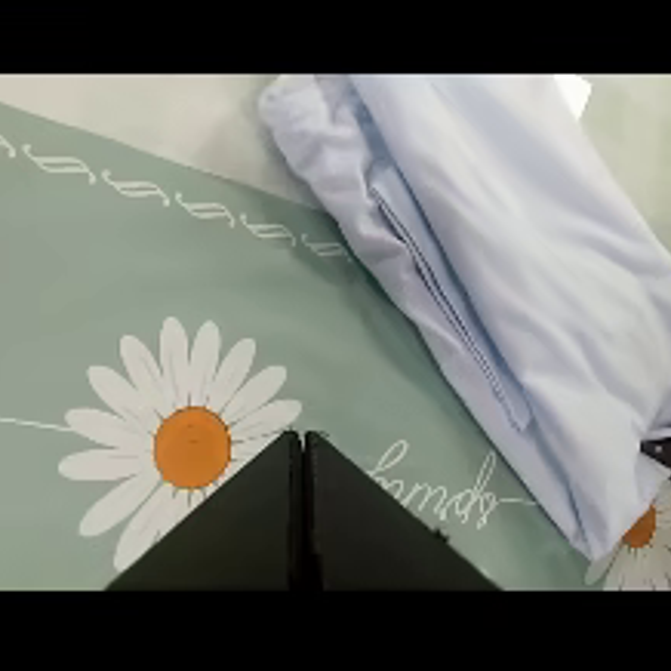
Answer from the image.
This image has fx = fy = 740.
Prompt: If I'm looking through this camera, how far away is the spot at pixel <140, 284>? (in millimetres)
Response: It's about 334mm away.

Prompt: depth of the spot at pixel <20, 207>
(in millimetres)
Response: Close to 311mm.

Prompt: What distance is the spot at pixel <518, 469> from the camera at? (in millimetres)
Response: That's 432mm.

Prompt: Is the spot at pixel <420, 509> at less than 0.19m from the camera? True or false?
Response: False

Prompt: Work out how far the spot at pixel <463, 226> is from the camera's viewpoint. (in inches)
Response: I'd say 16.0in.

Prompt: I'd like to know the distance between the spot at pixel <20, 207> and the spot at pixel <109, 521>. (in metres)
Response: Around 0.140m.

